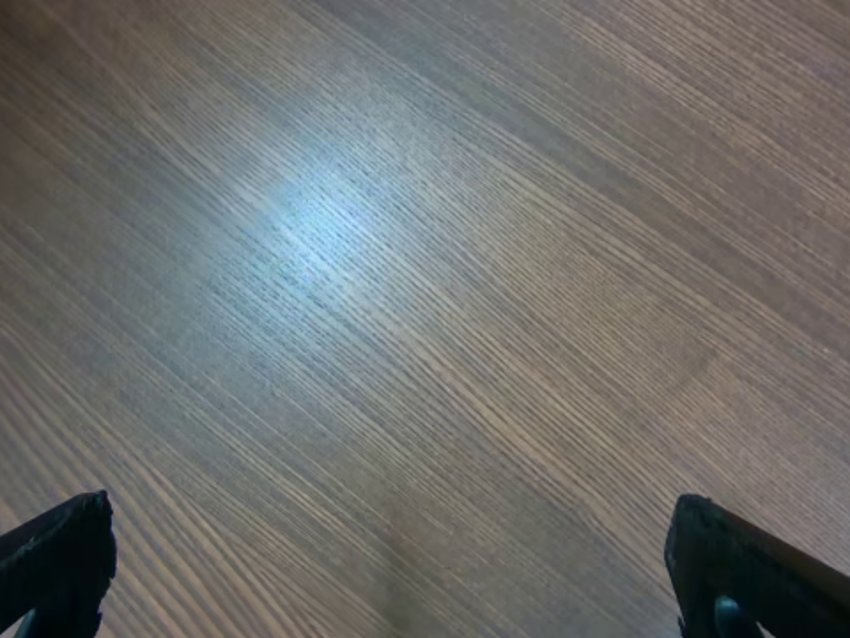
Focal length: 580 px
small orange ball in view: No.
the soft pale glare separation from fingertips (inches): 8.4
